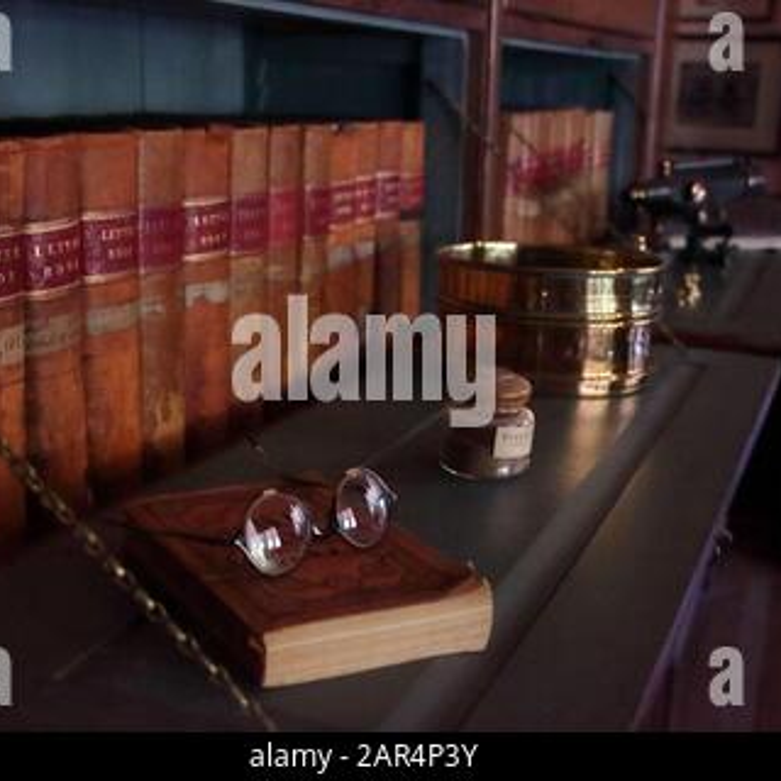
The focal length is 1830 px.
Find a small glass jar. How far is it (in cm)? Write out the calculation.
Location: (494, 438)
Endpoints: (462, 477), (530, 384)
Size in pixels = sqrt((530 - 462)**2 + (477 - 384)**2) = 115 px
True size ~ 8.8 cm
Distance from the camera = focal length * true size / size in pixels = 1830 * 8.8 / 115 = 140.0 cm
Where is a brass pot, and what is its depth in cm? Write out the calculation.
Location: (560, 311)
Endpoints: (440, 269), (652, 340)
Size in pixels = sqrt((652 - 440)**2 + (340 - 269)**2) = 224 px
True size ~ 19.5 cm
Distance from the camera = focal length * true size / size in pixels = 1830 * 19.5 / 224 = 159.3 cm
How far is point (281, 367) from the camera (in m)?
1.571
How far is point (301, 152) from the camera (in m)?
1.542
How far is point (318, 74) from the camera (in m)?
1.949
